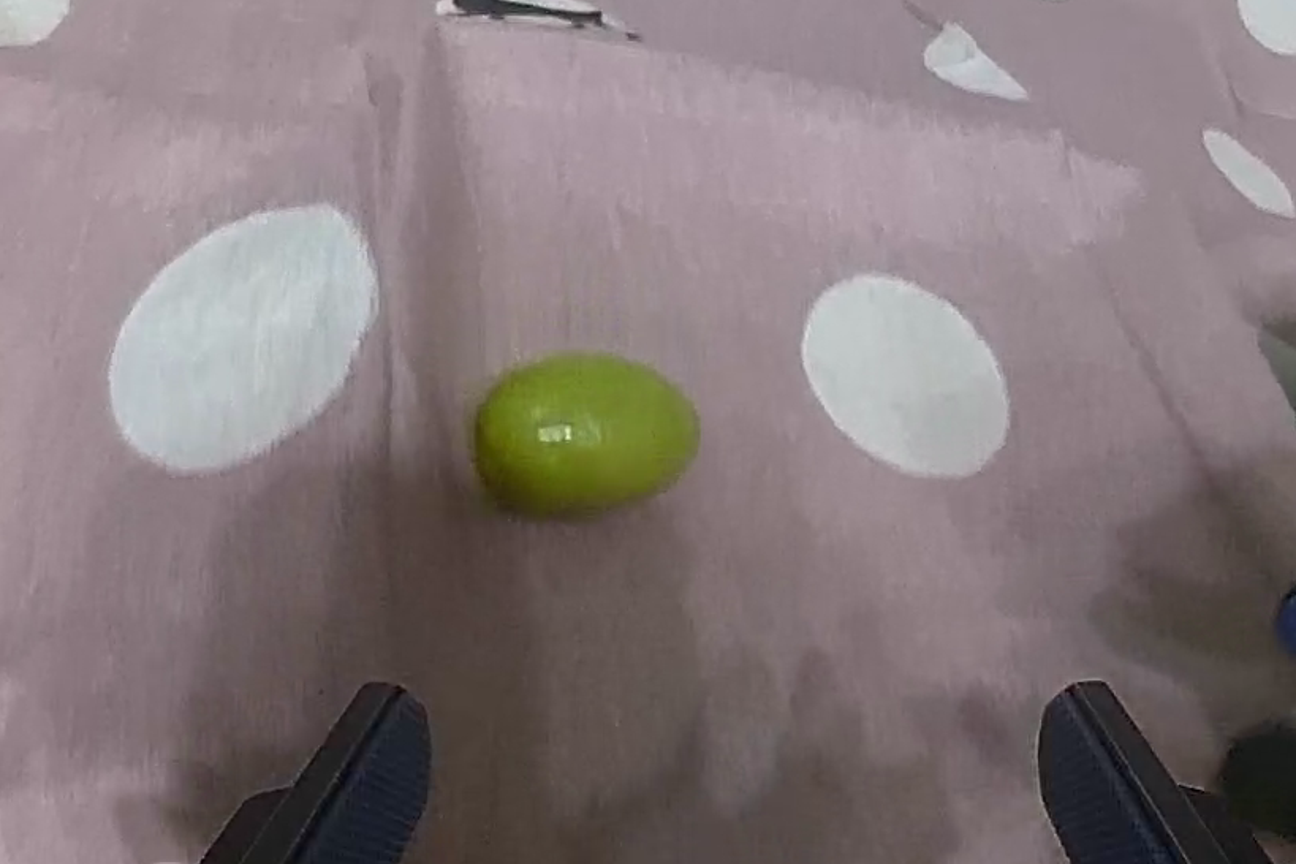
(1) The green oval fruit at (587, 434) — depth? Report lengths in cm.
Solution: 19.6 cm
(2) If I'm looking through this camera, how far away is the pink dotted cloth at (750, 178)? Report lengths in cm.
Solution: 29.3 cm
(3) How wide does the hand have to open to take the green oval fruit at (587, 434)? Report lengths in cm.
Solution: 3.4 cm
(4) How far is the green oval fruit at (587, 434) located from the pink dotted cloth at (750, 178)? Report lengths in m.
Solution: 0.130 m
